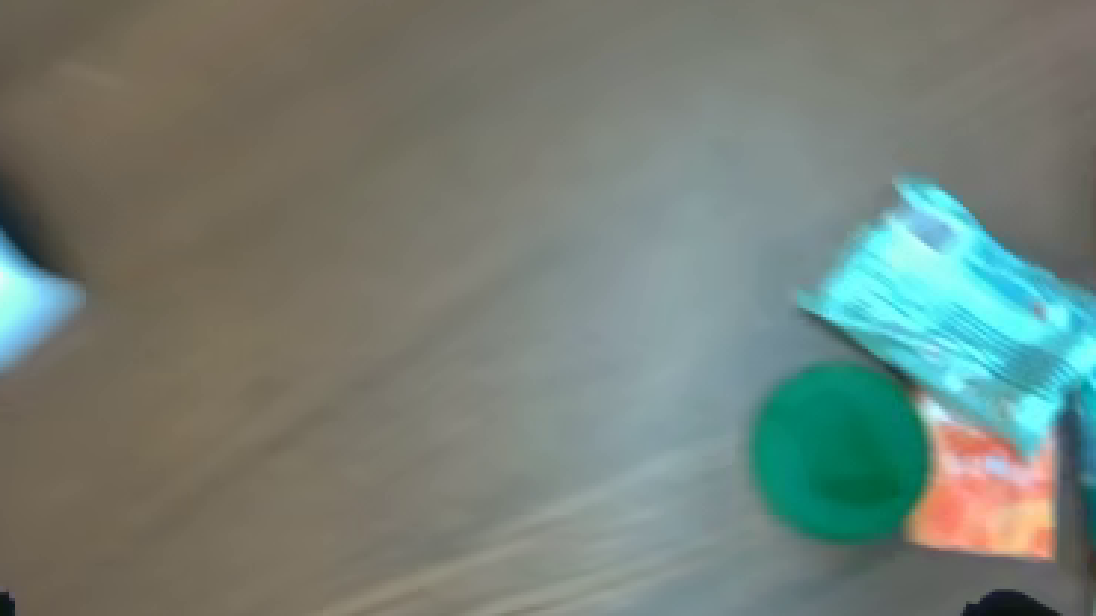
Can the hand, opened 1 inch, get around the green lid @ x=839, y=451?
no
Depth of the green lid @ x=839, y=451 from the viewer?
around 35.5 centimeters
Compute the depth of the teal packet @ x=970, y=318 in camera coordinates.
around 39.4 centimeters
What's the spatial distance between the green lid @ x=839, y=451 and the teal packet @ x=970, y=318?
around 9.1 centimeters
